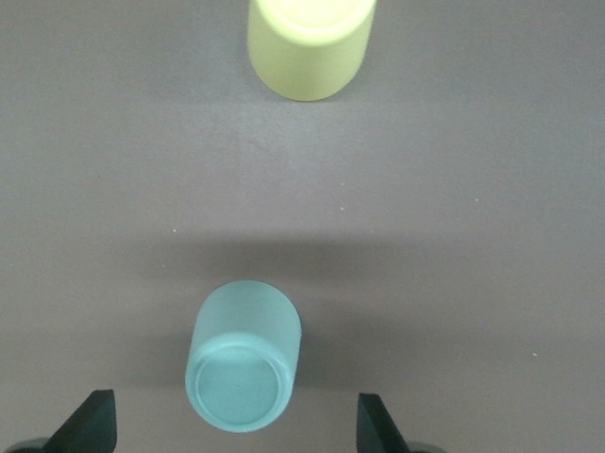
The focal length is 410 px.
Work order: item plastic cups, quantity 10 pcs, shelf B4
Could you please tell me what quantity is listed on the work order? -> 10 pcs
Tell me how far into the scene the mint cup at x=244, y=356 sits, measured from the camera. Report lengths in inches. -> The mint cup at x=244, y=356 sits 8.1 in from the camera.
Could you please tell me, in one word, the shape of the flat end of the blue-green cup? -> Round
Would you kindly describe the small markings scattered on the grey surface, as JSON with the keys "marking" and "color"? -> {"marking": "specks", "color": "white"}
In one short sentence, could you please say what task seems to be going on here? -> A gripper seems to be lining up to pick up the blue-green cup.
